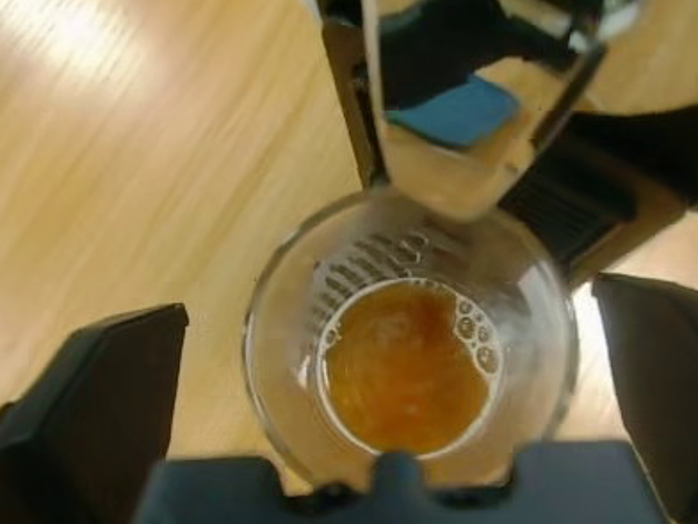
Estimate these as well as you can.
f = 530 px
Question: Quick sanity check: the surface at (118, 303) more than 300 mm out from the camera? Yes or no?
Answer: no

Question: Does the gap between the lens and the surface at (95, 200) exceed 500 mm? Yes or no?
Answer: no

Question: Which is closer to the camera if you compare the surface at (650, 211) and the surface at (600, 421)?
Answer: the surface at (650, 211)

